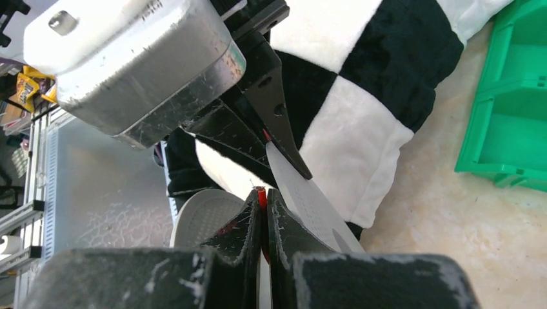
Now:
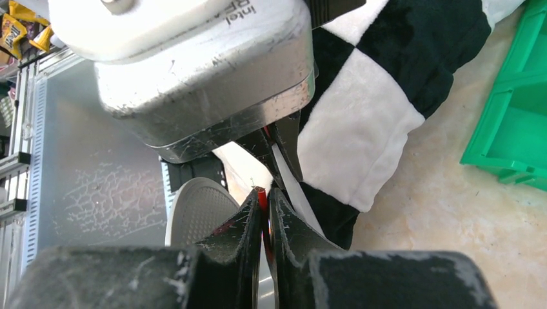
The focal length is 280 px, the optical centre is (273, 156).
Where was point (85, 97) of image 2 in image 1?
[92, 143]
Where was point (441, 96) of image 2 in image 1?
[426, 111]
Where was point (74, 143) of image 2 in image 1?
[85, 187]
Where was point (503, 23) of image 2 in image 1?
[476, 38]
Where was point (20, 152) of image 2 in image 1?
[35, 200]
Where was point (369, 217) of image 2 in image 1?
[374, 232]
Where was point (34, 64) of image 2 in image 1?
[46, 116]
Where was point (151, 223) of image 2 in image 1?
hidden
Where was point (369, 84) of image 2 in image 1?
[355, 106]
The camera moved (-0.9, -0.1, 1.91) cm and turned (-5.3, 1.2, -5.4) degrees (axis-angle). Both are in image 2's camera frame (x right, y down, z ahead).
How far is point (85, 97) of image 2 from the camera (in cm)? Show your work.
In image 1: (92, 143)
Lens distortion: small
Corrected for the turn = (92, 143) rotated by (5.3, -1.2, 5.4) degrees = (85, 99)
Shift in y = 99 - 97 = 2 px, too small to triangulate
Estimated depth ≈ 69.0 cm
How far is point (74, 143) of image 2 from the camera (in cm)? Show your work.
In image 1: (85, 187)
Lens distortion: small
Corrected for the turn = (85, 187) rotated by (5.3, -1.2, 5.4) degrees = (76, 143)
Shift in x = 76 - 74 = 2 px, too small to triangulate
Estimated depth ≈ 65.6 cm
